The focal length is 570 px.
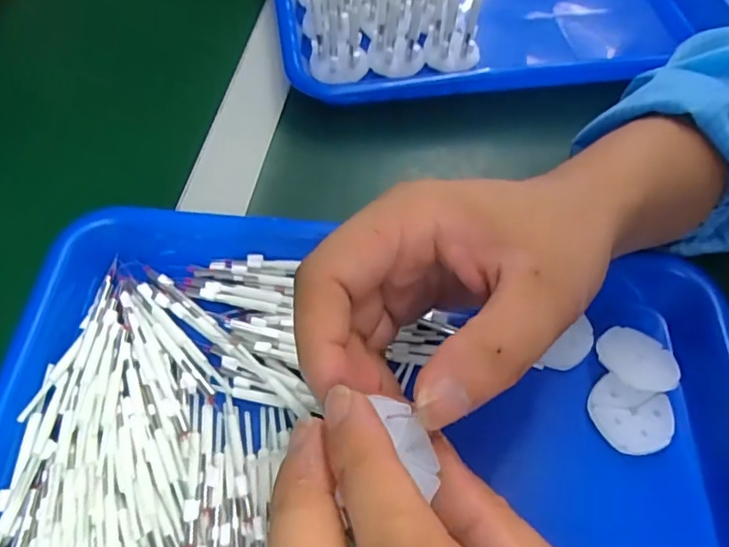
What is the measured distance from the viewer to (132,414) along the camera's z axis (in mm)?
254

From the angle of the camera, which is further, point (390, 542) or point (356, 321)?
point (356, 321)

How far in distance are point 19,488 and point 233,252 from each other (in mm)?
138

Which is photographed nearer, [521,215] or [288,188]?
[521,215]

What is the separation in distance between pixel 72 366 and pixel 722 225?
0.321 metres

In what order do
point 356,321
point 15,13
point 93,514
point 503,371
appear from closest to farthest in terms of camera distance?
point 503,371, point 356,321, point 93,514, point 15,13

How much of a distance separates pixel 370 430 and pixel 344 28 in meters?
0.319

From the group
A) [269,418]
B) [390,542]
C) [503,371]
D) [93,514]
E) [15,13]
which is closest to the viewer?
[390,542]

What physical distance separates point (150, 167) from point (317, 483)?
2.162 feet

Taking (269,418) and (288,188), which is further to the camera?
(288,188)

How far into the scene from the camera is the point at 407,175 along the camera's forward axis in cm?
36.3

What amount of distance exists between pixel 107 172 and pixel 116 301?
47.5cm

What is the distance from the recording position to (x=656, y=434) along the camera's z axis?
260mm

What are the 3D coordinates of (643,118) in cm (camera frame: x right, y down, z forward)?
(13.5, -7.5, 27.5)

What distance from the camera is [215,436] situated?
250mm

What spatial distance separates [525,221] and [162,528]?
18.0 centimetres

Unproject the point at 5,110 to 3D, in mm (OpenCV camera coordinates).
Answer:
(-385, -175, 616)

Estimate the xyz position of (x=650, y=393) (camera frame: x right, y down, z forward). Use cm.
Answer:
(13.4, 5.6, 26.6)

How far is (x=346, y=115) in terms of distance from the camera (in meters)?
0.378

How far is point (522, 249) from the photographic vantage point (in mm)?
193

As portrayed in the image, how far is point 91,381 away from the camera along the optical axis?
255 millimetres

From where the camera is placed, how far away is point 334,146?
367 millimetres

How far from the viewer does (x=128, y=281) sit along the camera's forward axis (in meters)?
0.289
